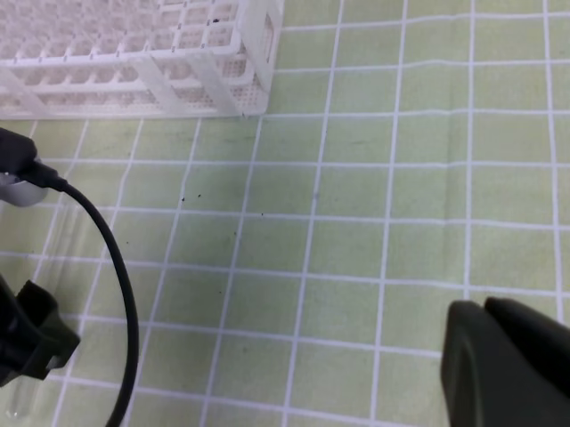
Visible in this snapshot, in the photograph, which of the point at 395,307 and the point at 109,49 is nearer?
the point at 395,307

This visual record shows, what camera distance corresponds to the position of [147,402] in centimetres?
32.6

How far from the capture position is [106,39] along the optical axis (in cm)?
36.5

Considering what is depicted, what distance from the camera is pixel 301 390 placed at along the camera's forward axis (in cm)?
30.8

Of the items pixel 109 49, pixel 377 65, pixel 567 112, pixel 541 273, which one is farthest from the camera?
pixel 377 65

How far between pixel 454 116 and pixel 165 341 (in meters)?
0.235

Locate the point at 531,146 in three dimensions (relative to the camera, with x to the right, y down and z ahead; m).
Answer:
(0.157, -0.050, 0.335)

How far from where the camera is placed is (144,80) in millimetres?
370

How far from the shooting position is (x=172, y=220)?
1.225ft

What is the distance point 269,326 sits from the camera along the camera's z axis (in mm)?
328

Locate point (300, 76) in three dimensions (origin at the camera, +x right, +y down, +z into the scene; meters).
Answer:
(0.018, -0.112, 0.397)

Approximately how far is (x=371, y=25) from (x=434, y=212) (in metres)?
0.158

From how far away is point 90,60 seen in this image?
0.359m

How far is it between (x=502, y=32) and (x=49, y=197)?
342mm

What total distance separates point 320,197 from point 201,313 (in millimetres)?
106

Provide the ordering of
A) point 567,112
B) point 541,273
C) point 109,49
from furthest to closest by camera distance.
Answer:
point 109,49 → point 567,112 → point 541,273

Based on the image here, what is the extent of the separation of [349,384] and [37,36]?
31.4 cm

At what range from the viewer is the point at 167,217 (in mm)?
375

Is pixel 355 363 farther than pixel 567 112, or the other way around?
pixel 567 112

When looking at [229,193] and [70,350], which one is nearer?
[70,350]

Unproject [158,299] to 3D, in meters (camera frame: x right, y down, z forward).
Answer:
(-0.076, 0.046, 0.352)

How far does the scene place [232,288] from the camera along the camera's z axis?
0.343 meters

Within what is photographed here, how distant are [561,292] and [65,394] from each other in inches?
11.70
